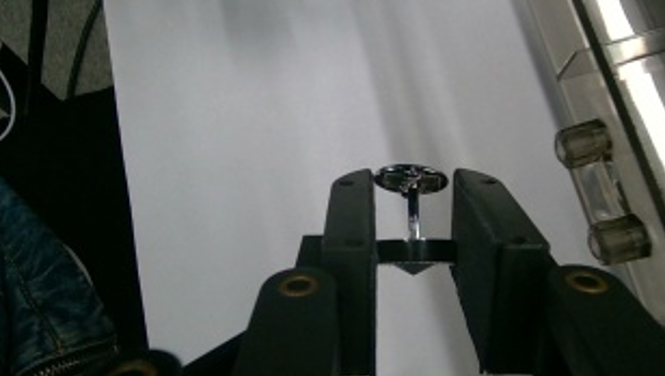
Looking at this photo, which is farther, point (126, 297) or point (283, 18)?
point (126, 297)

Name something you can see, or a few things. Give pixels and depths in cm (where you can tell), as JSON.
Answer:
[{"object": "small metal knob", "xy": [409, 199]}, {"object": "white sheet", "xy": [242, 132], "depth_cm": 21.1}]

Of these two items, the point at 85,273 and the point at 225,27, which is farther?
the point at 85,273

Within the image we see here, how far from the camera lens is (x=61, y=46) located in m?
1.03

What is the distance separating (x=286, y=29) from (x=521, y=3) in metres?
0.11

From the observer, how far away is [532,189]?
0.19 metres

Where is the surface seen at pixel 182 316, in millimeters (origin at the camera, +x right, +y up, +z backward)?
(-61, -52, -199)

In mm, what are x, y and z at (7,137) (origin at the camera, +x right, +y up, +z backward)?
(-221, 35, -339)

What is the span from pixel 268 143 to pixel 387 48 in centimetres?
6.9

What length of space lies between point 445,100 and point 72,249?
0.25m

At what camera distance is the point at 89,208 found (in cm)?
32.0

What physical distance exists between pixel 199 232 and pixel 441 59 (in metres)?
0.13

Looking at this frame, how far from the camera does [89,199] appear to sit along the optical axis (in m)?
0.32

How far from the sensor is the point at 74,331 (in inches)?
10.43

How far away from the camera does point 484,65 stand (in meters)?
0.20

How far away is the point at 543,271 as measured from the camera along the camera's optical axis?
0.07 meters

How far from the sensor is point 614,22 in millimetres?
199
